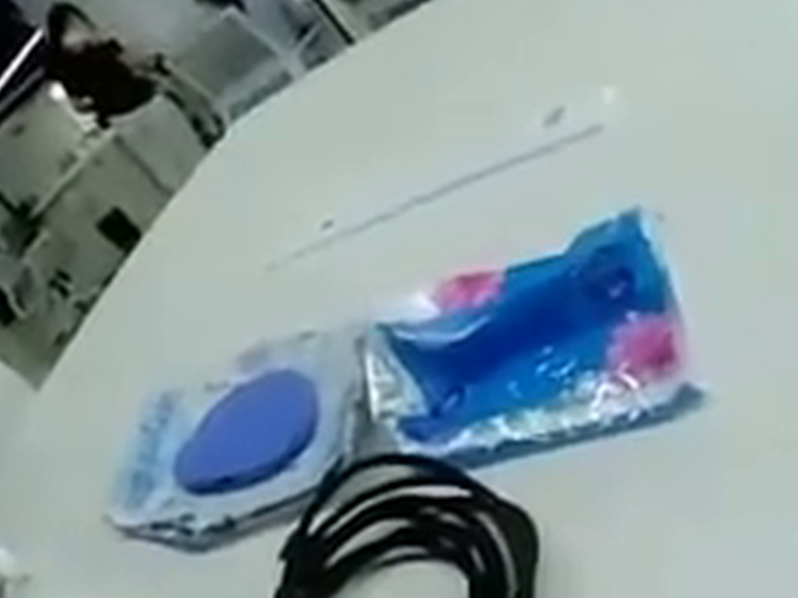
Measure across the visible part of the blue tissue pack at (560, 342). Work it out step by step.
Real size ≈ 13.5 cm
Opposite edges: (368, 403), (678, 305)
Apparent size = √((678 - 368)² + (403 - 305)²) = 325 px
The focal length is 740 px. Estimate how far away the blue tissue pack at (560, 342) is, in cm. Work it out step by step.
Distance from the camera = focal length × real size / apparent size = 740 × 13.5 / 325 = 30.7 cm
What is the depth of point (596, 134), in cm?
40.4
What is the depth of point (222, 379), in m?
0.460
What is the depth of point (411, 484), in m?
0.282
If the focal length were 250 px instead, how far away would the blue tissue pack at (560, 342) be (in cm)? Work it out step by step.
Distance from the camera = focal length × real size / apparent size = 250 × 13.5 / 325 = 10.4 cm
